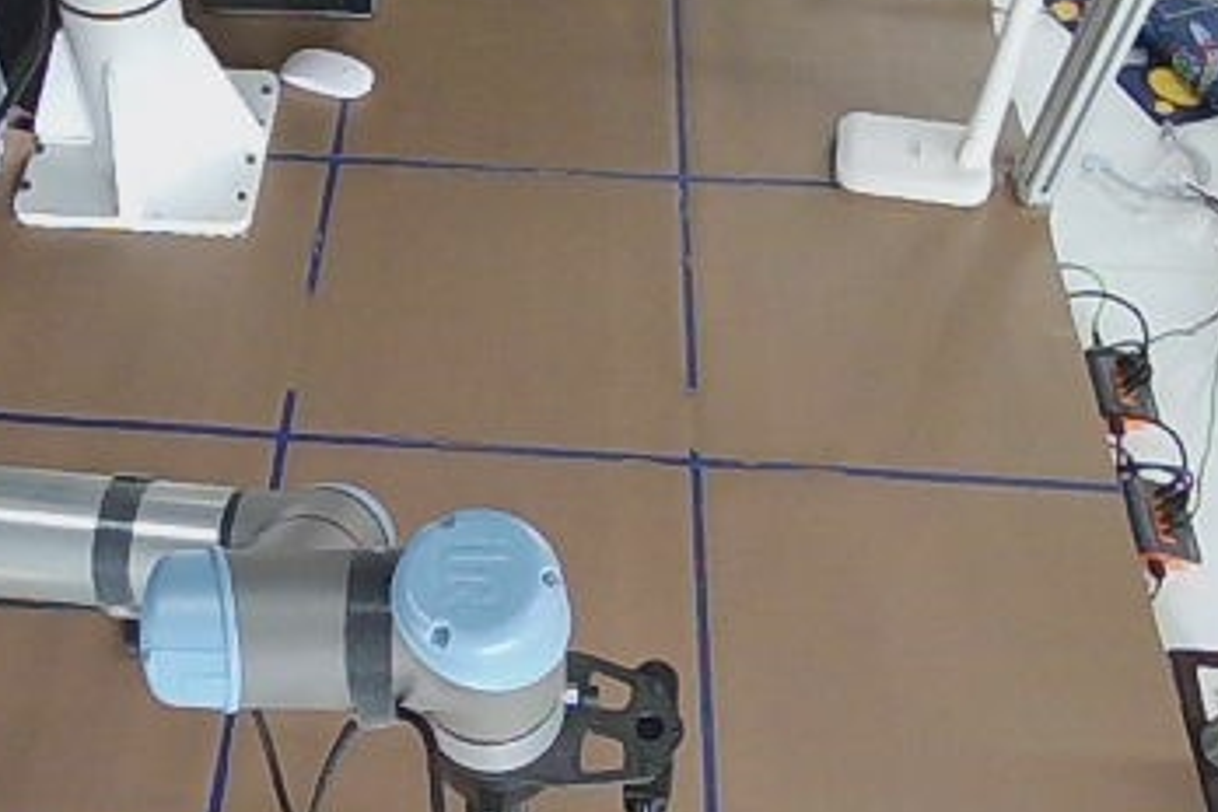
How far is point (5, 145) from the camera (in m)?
1.460
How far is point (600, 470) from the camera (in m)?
1.235
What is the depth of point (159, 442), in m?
1.250
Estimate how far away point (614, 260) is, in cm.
140.0
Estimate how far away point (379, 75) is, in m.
1.556
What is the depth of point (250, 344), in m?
1.321
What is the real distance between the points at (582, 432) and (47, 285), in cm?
59.0
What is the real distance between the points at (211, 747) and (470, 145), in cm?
77.9
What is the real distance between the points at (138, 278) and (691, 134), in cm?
65.5
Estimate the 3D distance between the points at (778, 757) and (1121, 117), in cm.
112.0
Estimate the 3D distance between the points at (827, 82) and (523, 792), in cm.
116.5
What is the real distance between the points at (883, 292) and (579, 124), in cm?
40.8
